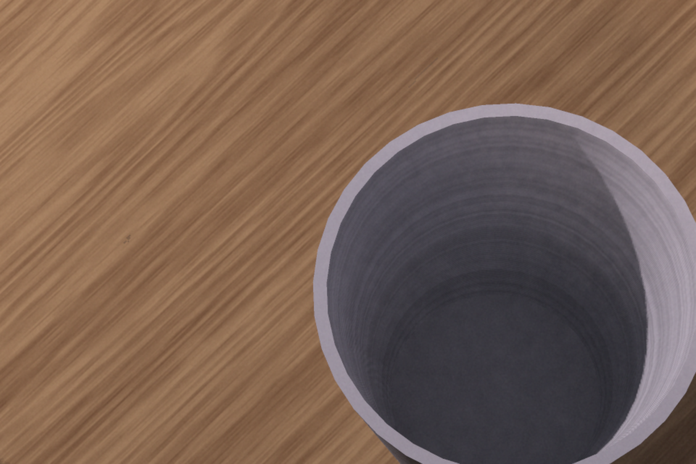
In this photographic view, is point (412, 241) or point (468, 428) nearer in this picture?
point (412, 241)

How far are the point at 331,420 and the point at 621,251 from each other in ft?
0.328

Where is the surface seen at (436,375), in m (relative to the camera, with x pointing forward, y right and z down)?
(0.560, 0.023, 0.038)

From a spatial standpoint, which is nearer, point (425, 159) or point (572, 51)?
point (425, 159)

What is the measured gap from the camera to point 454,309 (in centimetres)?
56.5

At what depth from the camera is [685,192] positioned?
1.895 feet

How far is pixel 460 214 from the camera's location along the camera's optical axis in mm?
518

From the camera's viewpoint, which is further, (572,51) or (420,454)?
(572,51)

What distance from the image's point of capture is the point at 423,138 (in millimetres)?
475

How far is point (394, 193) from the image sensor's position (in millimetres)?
488

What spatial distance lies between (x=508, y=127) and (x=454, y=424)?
0.106 m

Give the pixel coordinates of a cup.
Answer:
(509,291)

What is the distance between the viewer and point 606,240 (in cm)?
50.9

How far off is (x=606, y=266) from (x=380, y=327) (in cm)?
5.9

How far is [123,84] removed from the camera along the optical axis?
1.943 ft

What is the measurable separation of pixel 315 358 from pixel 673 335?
12.1 centimetres

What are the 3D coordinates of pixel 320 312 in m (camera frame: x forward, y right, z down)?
(0.462, -0.006, 0.018)

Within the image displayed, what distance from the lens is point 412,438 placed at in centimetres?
55.5
